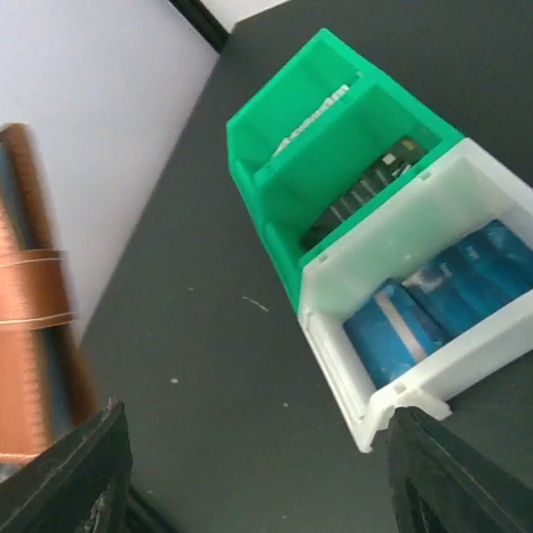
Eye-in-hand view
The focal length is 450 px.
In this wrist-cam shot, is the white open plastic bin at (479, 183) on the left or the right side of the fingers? Right
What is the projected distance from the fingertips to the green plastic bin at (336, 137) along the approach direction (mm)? 340 millimeters
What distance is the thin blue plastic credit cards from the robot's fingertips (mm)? 269 millimeters
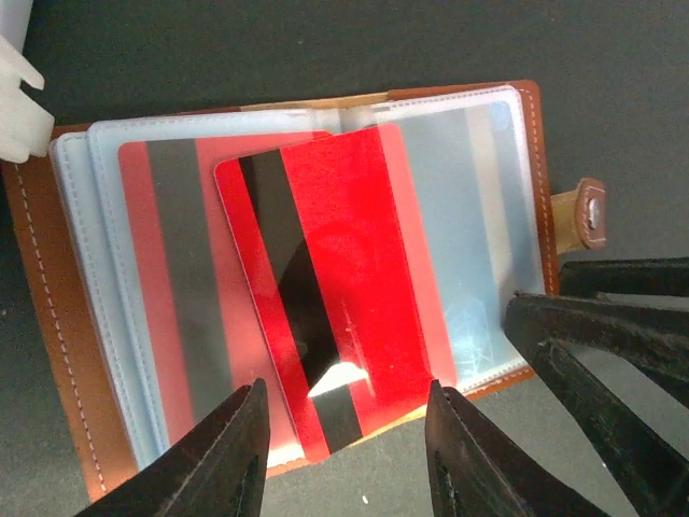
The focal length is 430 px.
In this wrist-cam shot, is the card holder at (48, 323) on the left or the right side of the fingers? Left
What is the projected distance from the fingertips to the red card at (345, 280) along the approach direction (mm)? 31 millimeters
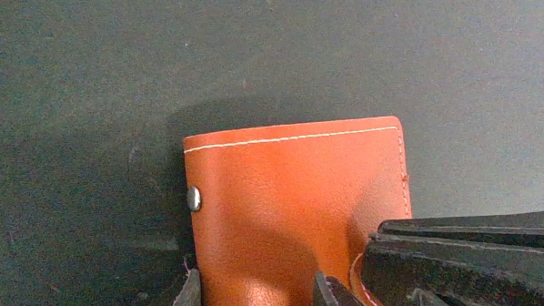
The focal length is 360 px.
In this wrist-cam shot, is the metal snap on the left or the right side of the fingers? Left
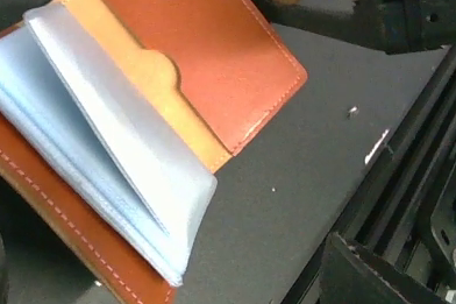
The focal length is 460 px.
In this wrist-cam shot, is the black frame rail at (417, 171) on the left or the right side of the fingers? Right
